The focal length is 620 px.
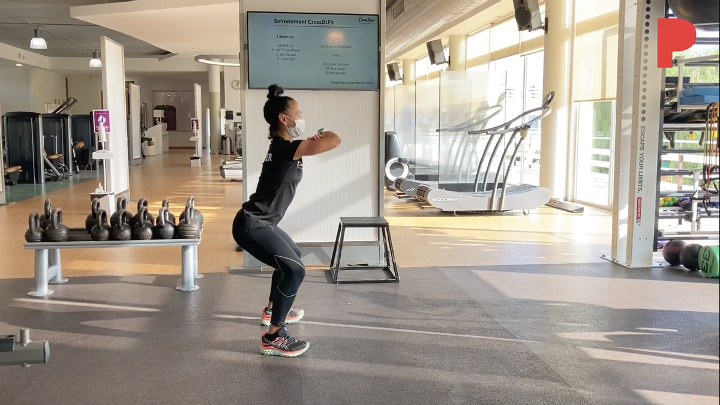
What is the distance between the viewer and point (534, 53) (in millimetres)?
10812

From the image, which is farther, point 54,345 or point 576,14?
point 576,14

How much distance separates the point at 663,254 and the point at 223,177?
912 cm

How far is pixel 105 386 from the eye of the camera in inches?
116

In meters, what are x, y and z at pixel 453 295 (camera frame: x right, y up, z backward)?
(0.68, -0.67, -4.53)

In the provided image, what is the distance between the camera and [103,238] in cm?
459

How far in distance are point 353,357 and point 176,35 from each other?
10492mm

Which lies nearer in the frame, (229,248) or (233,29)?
(229,248)

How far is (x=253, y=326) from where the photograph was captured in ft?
12.6

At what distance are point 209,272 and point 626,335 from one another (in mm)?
3248

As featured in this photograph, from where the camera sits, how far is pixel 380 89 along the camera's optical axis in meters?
5.27

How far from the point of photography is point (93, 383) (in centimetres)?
298

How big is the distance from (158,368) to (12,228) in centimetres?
504

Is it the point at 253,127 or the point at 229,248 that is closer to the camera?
the point at 253,127

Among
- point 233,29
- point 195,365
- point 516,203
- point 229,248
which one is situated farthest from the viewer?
point 233,29

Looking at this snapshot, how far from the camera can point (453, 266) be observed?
17.9 feet

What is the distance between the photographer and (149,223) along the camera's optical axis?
184 inches

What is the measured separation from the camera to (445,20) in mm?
8680

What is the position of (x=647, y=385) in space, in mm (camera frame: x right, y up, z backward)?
(1369, -871, -2973)

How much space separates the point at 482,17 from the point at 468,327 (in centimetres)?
937

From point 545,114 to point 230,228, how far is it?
13.6 feet

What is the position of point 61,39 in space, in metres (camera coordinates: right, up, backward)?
(-8.11, 4.42, -16.97)

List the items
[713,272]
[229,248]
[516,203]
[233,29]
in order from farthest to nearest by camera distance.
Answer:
[233,29] > [516,203] > [229,248] > [713,272]
